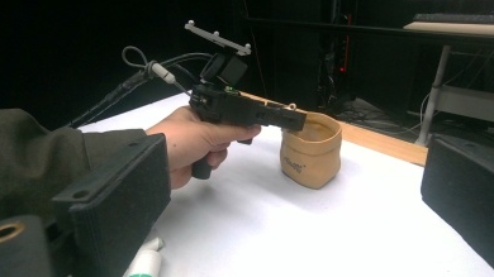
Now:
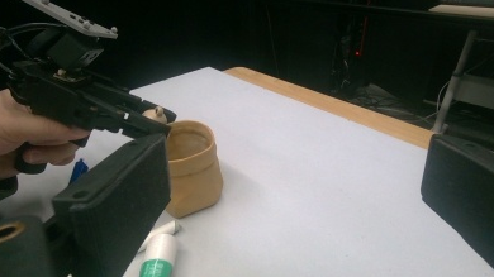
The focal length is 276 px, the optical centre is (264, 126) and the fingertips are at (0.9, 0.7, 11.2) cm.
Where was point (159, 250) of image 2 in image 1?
[143, 265]
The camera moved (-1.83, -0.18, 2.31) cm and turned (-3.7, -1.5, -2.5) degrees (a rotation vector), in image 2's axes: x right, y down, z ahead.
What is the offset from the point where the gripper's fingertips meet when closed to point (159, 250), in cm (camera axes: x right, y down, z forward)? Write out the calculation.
In image 1: (143, 265)
Lens distortion: small
With the camera's turn undone = (143, 265) rotated by (3.7, 1.5, 2.5) degrees = (150, 237)
Parallax in y = 237 - 250 = -13 px
Pixels from centre = 237 - 126 = 111 px
Depth = (focal length · move down - pixels from centre · move ahead) / parallax = (276 · (-0.18) - 111 · 2.31) / (-13) = (-49.68 - 256.41) / (-13) = -306.09 / (-13) = 23.5 cm
Right of the camera ≈ -9.1 cm
Down from the camera ≈ 10.7 cm
Offset = (right, down, depth) - fingertips = (-9.1, 10.7, 23.5) - (0.9, 0.7, 11.2) = (-10.0, 10.0, 12.3) cm
Between the fingers? no
